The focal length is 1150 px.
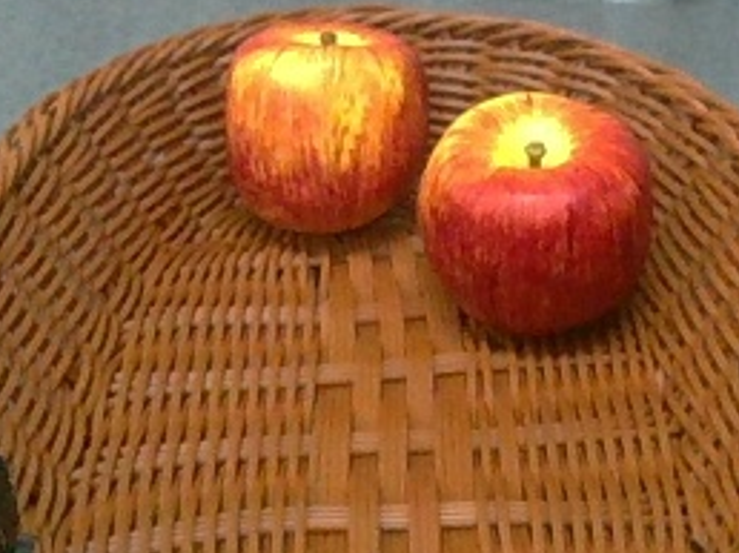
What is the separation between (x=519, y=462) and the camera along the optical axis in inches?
12.08

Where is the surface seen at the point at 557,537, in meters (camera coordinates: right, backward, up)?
(0.046, -0.285, -0.064)

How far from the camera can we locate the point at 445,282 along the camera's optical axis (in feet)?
1.125

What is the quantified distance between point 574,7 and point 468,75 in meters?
0.268

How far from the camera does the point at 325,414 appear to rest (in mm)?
325

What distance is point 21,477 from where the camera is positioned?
28.3cm

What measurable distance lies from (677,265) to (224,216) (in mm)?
160

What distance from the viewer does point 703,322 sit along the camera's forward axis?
32.8cm

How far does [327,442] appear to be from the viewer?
31.4 centimetres

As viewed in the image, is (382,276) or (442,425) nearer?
(442,425)

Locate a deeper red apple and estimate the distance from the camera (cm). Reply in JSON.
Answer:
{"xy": [537, 210], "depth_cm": 31.4}

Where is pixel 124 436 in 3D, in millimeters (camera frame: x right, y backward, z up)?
(-67, -314, -44)

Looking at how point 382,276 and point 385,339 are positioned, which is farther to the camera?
point 382,276

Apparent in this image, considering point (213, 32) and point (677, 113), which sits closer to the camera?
point (677, 113)

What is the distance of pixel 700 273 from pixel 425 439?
0.321 ft

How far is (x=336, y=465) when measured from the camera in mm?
307

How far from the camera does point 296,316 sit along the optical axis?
36.3cm

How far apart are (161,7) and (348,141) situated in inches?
13.17
